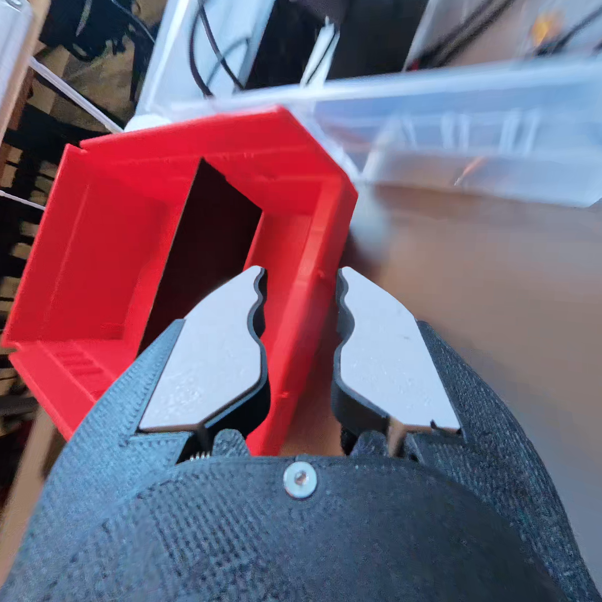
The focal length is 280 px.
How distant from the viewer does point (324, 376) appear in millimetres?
209

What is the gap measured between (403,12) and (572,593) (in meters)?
0.285

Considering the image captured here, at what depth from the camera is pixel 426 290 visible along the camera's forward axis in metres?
0.181

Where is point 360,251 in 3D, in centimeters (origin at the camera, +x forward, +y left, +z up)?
(20.9, -4.5, 3.8)

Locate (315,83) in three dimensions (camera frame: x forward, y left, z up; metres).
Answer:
(0.231, -0.012, 0.188)

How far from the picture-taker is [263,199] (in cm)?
22.5

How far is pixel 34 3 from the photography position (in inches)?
10.18

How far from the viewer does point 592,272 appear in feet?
0.464

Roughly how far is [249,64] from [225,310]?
22.2 cm

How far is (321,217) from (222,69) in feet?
0.641

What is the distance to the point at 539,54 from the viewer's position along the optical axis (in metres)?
0.164

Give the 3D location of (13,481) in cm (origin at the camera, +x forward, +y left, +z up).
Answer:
(147.7, 147.7, -92.2)

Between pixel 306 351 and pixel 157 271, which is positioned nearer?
pixel 306 351

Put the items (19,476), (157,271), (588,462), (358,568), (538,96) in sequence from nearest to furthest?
(358,568) → (538,96) → (588,462) → (157,271) → (19,476)

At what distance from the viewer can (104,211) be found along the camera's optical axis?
30.4 centimetres

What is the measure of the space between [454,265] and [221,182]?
0.175m

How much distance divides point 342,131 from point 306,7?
0.423ft

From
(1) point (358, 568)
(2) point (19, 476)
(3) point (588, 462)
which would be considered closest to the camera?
(1) point (358, 568)

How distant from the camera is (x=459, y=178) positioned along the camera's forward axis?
6.49 inches

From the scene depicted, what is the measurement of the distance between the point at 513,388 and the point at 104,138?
1.145ft

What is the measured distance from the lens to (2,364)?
4.694ft

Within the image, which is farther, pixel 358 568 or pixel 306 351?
pixel 306 351

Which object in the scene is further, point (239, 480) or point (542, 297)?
point (542, 297)
